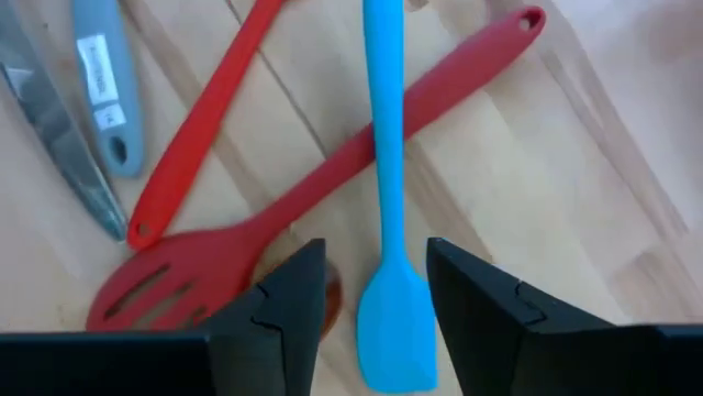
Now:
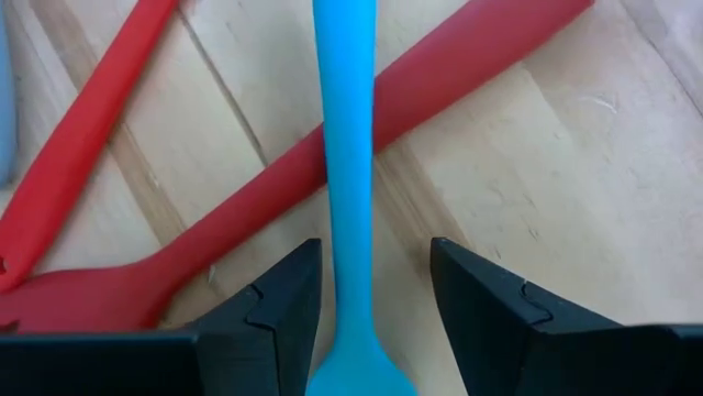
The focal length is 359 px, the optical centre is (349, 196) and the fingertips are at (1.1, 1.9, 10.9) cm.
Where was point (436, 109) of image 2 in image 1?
[436, 116]
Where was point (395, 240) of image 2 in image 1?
[411, 200]
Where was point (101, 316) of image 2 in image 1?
[214, 266]
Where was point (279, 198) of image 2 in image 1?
[339, 175]
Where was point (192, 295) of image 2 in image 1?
[278, 244]
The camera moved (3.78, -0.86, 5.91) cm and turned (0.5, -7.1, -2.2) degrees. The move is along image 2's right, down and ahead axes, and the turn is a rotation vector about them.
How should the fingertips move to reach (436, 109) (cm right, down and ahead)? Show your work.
In image 1: (436, 116)
Lens distortion: small
Without the rotation = (436, 116) rotated by (-0.5, 7.1, 2.2) degrees = (488, 121)
Shift in x = 488 − 436 = 52 px
Pixels from centre = 488 − 349 = 139 px
Depth = (focal length × move right − pixels from centre × move ahead) ÷ shift = (359 × 3.78 − 139 × 5.91) ÷ 52 = (1357.02 − 821.49) ÷ 52 = 535.53 ÷ 52 = 10.3 cm
Right of the camera = (x − centre x) × depth ÷ focal length = (436 − 349) × 10.3 ÷ 359 = 2.5 cm
Down from the camera = (y − centre y) × depth ÷ focal length = (109 − 196) × 10.3 ÷ 359 = -2.5 cm
Offset = (right, down, depth) − fingertips = (2.5, -2.5, 10.3) − (1.1, 1.9, 10.9) = (1.4, -4.4, -0.6) cm
Between the fingers? no
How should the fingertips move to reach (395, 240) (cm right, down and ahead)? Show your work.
In image 1: (411, 200)
Lens distortion: small
Without the rotation = (411, 200) rotated by (-0.5, 7.1, 2.2) degrees = (458, 207)
Shift in x = 458 − 395 = 63 px
Pixels from centre = 458 − 349 = 109 px
Depth = (focal length × move right − pixels from centre × move ahead) ÷ shift = (359 × 3.78 − 109 × 5.91) ÷ 63 = (1357.02 − 644.19) ÷ 63 = 712.83 ÷ 63 = 11.3 cm
Right of the camera = (x − centre x) × depth ÷ focal length = (395 − 349) × 11.3 ÷ 359 = 1.4 cm
Down from the camera = (y − centre y) × depth ÷ focal length = (240 − 196) × 11.3 ÷ 359 = 1.4 cm
Offset = (right, down, depth) − fingertips = (1.4, 1.4, 11.3) − (1.1, 1.9, 10.9) = (0.3, -0.5, 0.4) cm
Between the fingers? maybe
